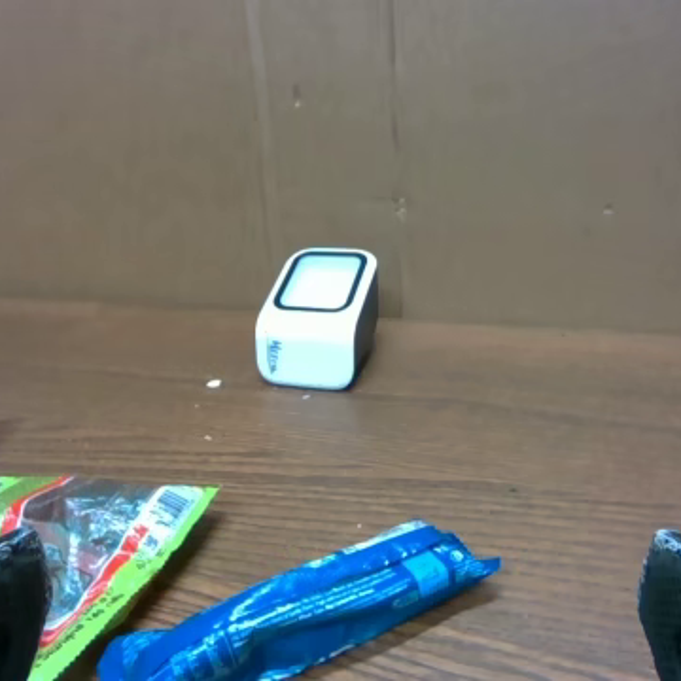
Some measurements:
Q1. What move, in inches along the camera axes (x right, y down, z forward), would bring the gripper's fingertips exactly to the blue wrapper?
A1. (-0.1, 3.4, 7.1)

